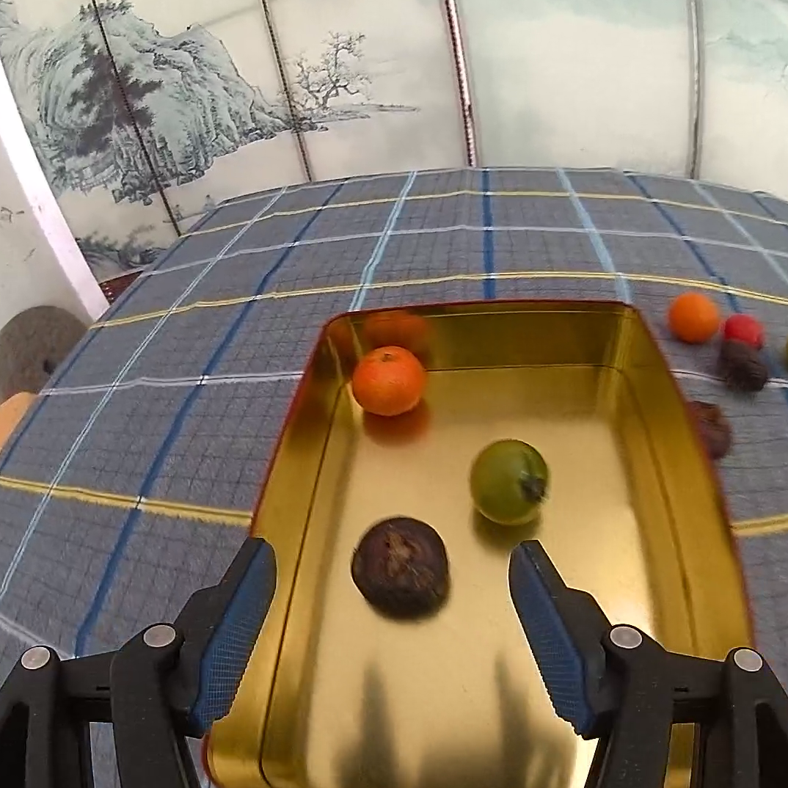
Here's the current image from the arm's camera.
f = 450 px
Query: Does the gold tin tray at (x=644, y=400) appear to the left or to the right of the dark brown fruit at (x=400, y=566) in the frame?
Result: right
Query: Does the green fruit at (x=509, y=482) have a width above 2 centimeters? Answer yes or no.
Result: yes
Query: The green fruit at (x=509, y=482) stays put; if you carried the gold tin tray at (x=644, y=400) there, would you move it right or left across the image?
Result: left
